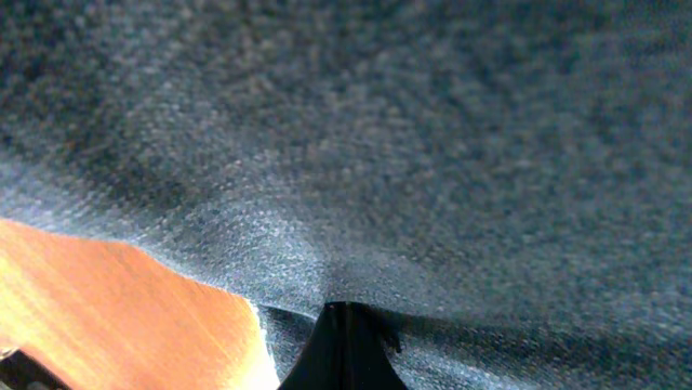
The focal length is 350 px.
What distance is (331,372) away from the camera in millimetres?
61

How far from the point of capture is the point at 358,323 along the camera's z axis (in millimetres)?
79

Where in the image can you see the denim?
(411,141)

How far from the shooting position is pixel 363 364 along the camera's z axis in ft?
0.204

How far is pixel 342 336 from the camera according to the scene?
2.88 inches
